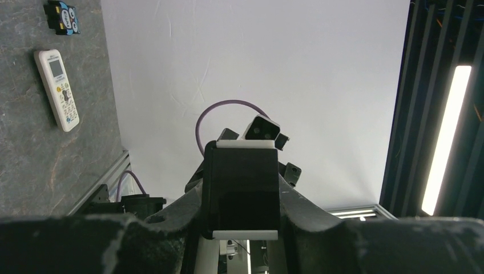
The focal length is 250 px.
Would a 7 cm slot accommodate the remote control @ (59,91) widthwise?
yep
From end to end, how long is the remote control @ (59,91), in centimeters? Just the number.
13.0
